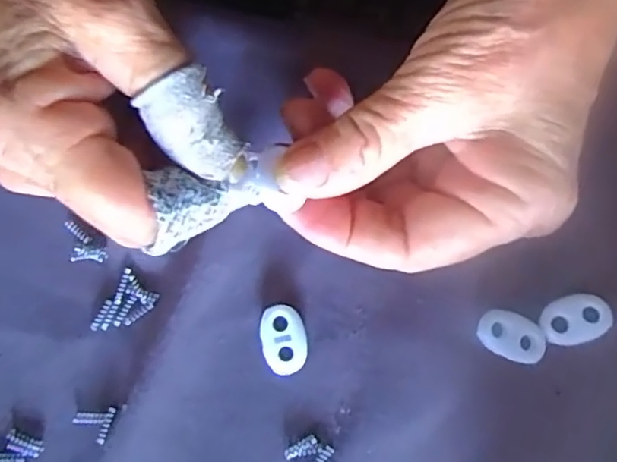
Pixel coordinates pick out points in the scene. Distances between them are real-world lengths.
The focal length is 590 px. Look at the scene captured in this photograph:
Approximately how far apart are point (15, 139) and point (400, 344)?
0.142 m

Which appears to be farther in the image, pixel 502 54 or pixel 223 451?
pixel 223 451

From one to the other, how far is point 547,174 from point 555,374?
0.264 ft

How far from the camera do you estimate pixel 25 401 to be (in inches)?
8.29

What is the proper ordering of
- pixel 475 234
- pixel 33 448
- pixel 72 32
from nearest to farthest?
pixel 72 32 < pixel 475 234 < pixel 33 448

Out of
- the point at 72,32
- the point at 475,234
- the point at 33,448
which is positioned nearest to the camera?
the point at 72,32

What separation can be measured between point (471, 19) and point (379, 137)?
4.2 cm

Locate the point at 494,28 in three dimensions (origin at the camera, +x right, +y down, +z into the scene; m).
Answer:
(0.051, -0.056, 0.161)

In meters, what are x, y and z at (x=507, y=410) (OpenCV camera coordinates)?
(0.067, 0.059, 0.215)

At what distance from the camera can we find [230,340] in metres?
0.214

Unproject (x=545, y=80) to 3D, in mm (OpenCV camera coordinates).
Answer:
(65, -42, 165)

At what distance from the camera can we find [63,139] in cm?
14.7

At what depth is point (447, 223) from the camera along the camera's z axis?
0.579 feet

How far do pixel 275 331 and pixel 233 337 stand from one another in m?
0.015

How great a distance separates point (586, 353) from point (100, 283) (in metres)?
0.171

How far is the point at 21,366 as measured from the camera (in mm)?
212

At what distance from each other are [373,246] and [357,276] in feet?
0.140

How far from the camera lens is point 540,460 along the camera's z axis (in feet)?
0.695

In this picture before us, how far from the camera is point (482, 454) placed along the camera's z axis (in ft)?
0.698

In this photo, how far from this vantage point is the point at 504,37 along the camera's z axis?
0.162m

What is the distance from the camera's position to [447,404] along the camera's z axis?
0.699 ft

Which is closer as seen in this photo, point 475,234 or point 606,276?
point 475,234

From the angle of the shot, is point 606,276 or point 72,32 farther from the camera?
point 606,276
